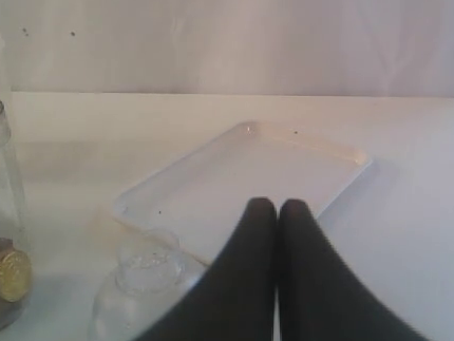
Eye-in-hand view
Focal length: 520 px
Pushing it away from the image centre, which direction does the gold embossed disc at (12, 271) go: left or right?
=> left
After a horizontal flip of this photo, the gripper would be on which side of the gold embossed disc: left or right?
=> left
